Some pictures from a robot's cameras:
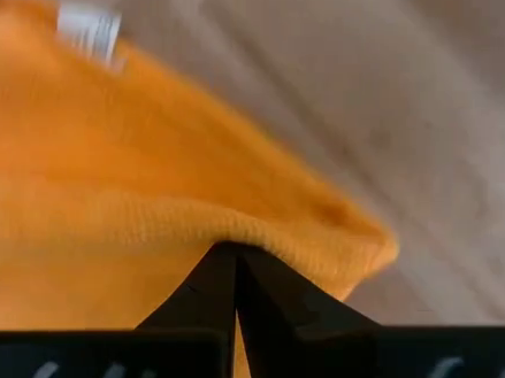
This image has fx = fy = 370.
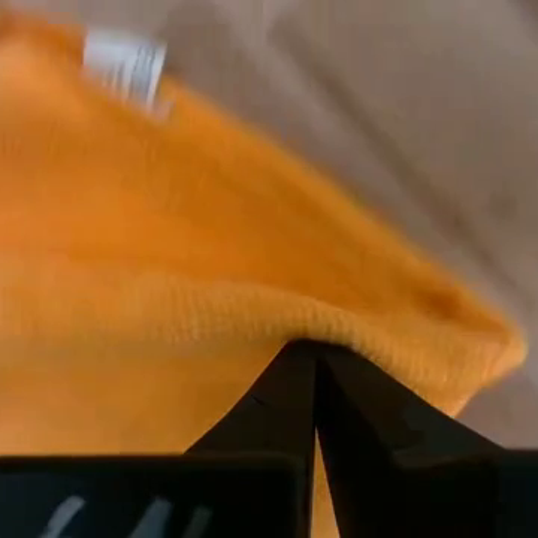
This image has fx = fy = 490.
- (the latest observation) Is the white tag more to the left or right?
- Left
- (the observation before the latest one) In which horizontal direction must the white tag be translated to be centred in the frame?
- Right
